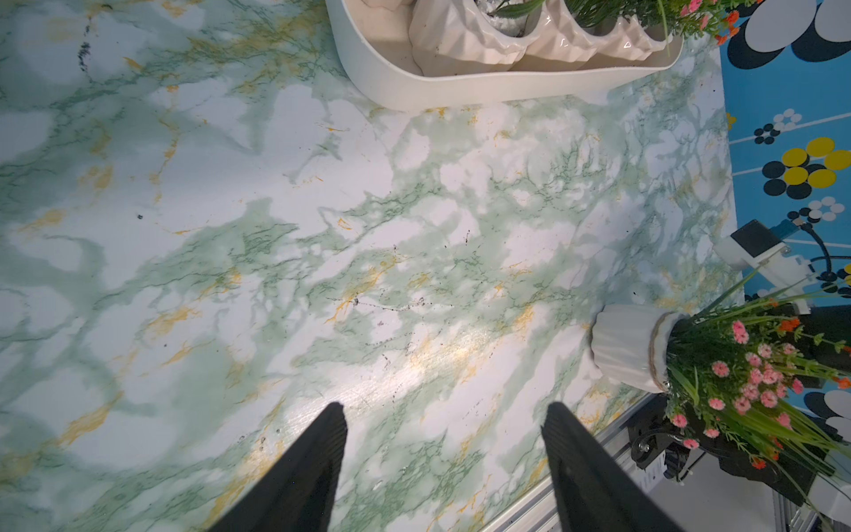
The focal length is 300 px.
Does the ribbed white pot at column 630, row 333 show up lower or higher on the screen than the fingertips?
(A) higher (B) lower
(A) higher
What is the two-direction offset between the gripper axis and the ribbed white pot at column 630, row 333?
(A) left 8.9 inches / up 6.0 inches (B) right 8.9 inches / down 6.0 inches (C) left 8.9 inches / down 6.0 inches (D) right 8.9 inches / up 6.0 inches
(B) right 8.9 inches / down 6.0 inches
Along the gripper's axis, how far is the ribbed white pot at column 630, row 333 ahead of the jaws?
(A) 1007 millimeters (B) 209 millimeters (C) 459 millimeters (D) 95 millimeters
(B) 209 millimeters
